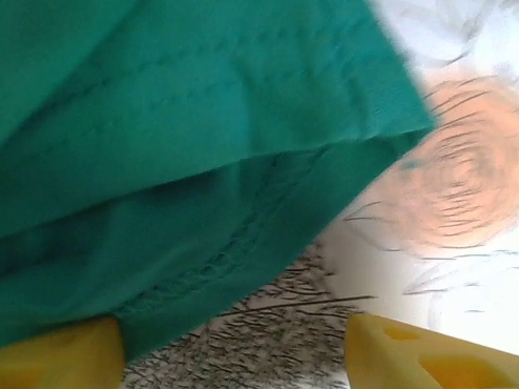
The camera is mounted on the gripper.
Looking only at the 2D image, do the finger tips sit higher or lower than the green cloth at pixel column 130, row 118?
In the 2D image, the finger tips appear lower than the green cloth at pixel column 130, row 118.

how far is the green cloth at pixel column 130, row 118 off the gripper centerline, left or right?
Should be 1.9cm left.

